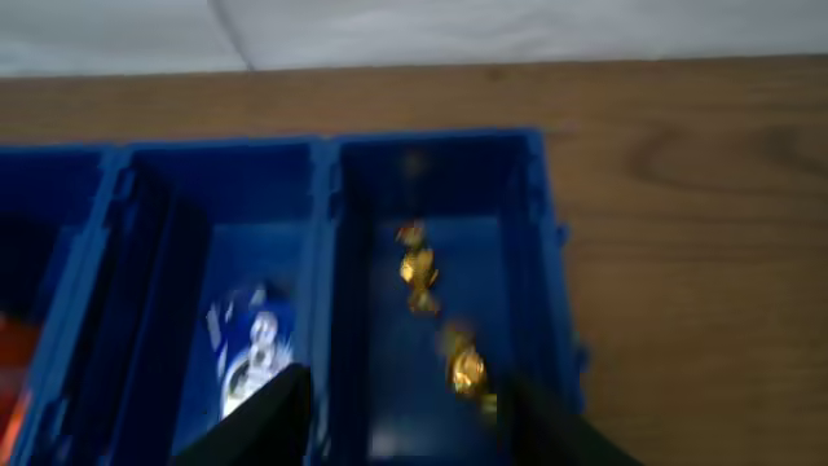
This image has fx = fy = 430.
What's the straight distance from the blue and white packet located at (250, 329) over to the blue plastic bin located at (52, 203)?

6.1 inches

